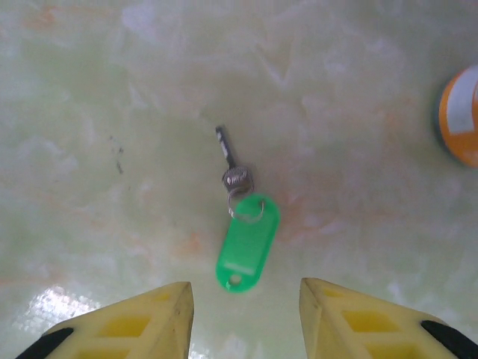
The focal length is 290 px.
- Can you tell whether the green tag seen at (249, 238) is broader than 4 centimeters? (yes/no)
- No
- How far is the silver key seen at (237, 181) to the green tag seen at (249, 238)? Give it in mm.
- The distance is about 28 millimeters.
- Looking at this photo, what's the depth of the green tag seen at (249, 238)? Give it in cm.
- Its depth is about 13.8 centimeters.
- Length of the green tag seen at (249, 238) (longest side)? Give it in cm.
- Around 4.9 centimeters, longest side.
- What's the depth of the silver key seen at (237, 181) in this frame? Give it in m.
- Approximately 0.140 meters.
